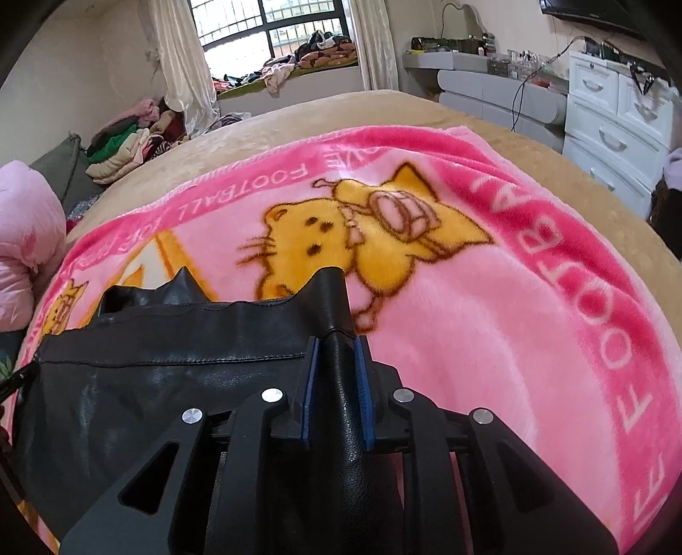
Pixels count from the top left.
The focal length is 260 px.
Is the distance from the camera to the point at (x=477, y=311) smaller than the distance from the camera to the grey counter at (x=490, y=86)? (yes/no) Yes.
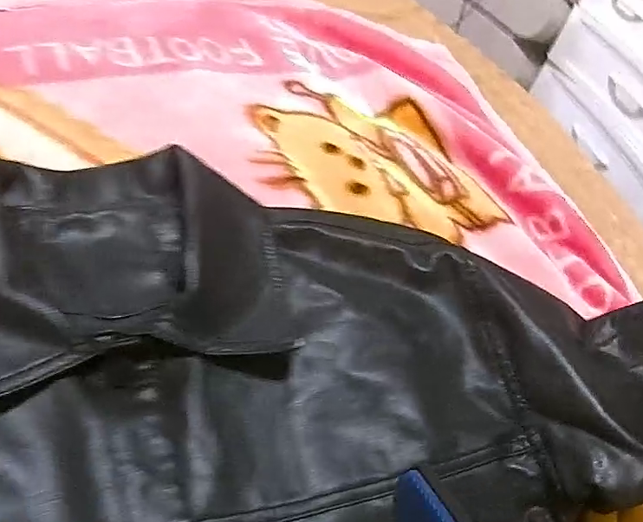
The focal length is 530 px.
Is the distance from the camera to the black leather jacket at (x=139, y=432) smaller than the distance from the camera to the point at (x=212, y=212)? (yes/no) Yes.
